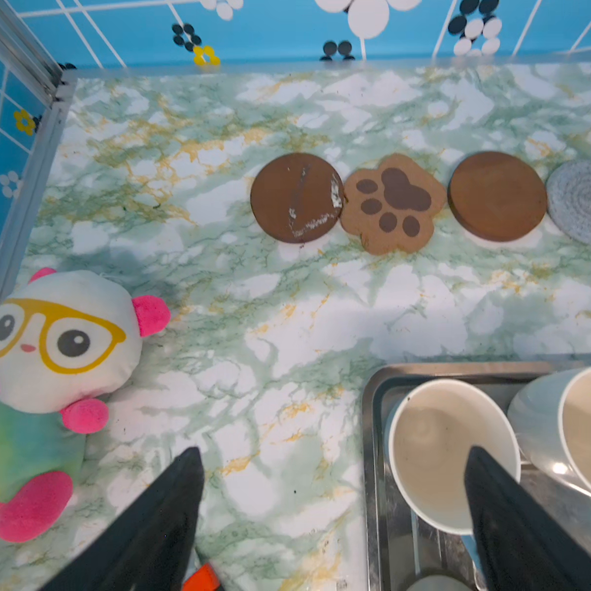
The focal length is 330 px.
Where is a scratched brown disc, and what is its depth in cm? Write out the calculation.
Location: (297, 195)
Edges: (250, 198), (344, 198)
Size in the image = 344 - 250 = 94 px
Actual size ≈ 11.1 cm
Depth = focal length · actual size / size in the image = 330 · 11.1 / 94 = 39.0 cm
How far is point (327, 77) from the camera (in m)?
0.468
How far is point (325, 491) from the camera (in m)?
0.304
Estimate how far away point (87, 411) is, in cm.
28.6
